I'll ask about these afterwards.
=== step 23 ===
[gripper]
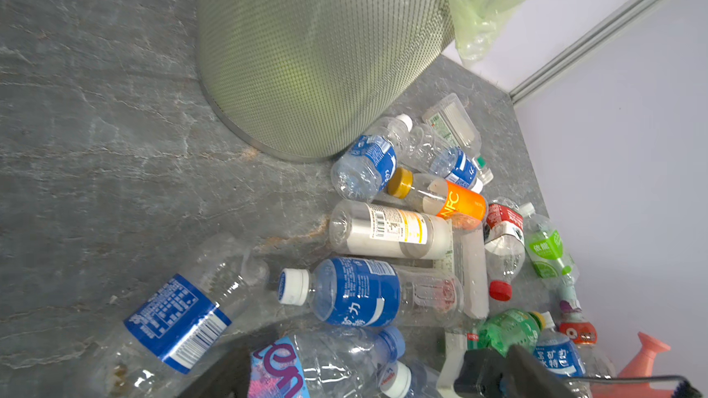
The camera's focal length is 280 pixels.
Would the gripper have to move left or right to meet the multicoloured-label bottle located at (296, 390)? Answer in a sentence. With the gripper as reference, the multicoloured-label bottle located at (296, 390) sits to the left.
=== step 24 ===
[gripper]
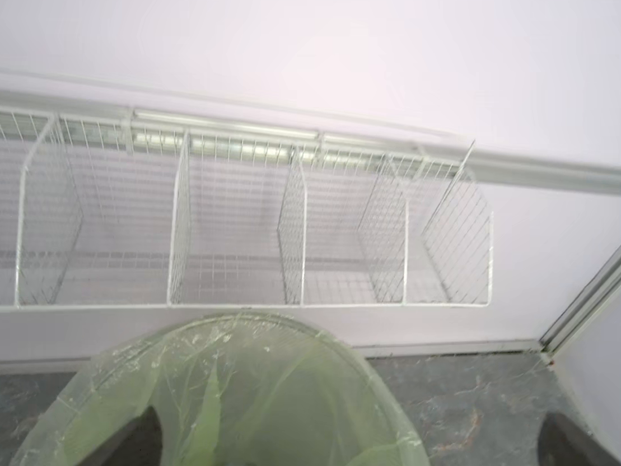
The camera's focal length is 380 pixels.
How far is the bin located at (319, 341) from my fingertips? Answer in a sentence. The distance from the fingertips to the bin located at (319, 341) is 277 millimeters.
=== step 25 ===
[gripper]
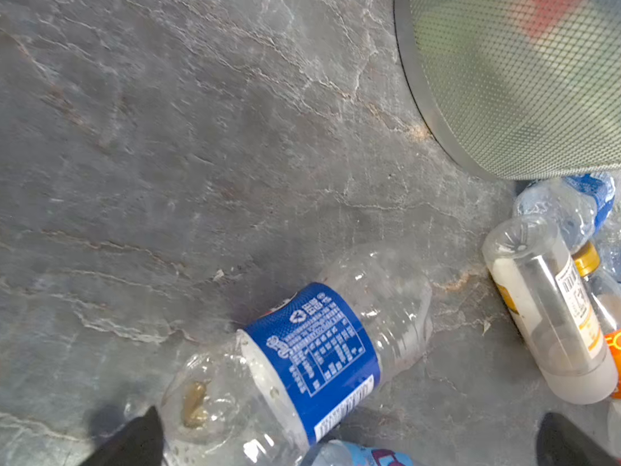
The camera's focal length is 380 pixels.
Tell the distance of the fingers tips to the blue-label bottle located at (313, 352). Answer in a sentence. Measured from the fingertips, the blue-label bottle located at (313, 352) is 63 millimeters away.
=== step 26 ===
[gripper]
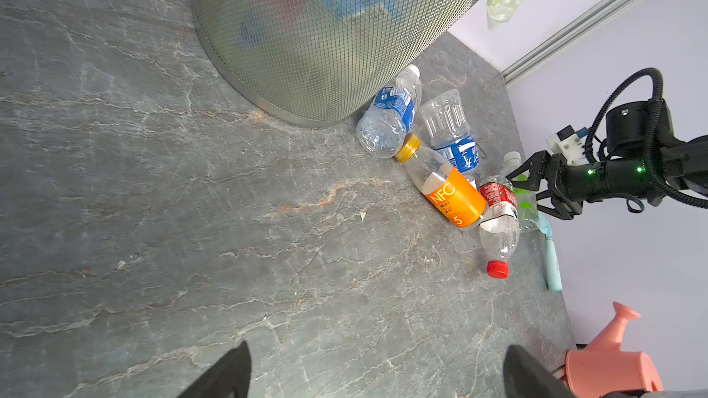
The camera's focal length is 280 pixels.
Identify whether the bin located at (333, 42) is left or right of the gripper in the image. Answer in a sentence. In the photo, the bin located at (333, 42) is found to the left of the gripper.
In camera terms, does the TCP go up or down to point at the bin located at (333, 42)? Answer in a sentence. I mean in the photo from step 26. To point right at the bin located at (333, 42), the image-frame shift for the gripper is up.
